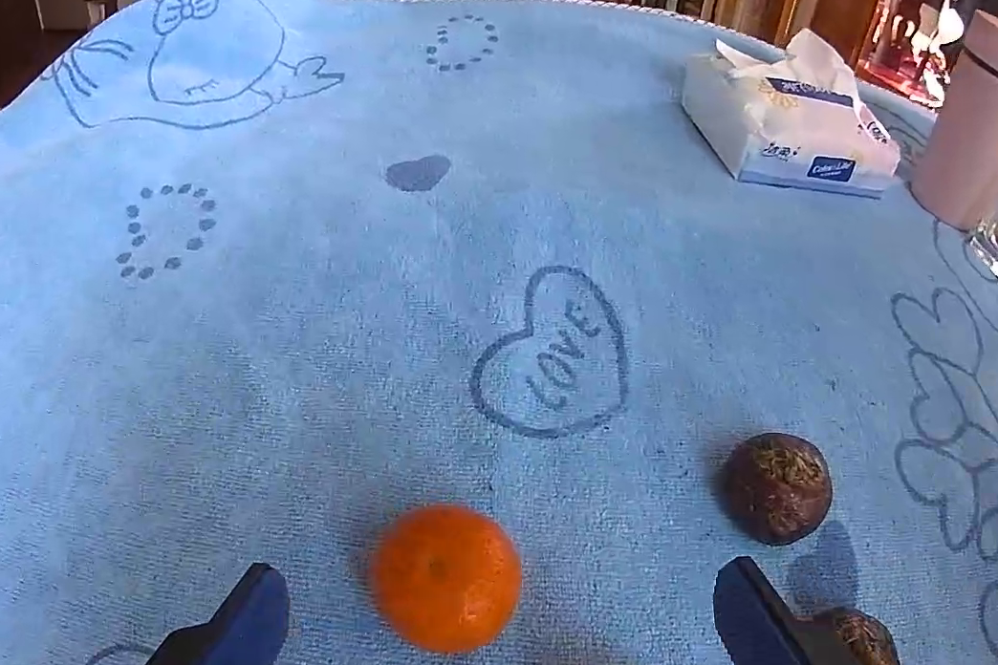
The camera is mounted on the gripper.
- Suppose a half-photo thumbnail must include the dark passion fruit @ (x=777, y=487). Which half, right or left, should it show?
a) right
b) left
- a
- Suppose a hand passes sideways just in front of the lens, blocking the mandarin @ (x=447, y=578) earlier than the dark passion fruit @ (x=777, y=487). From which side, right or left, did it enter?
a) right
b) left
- b
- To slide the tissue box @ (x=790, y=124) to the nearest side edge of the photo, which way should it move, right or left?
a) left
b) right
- b
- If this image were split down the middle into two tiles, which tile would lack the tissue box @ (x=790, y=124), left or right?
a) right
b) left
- b
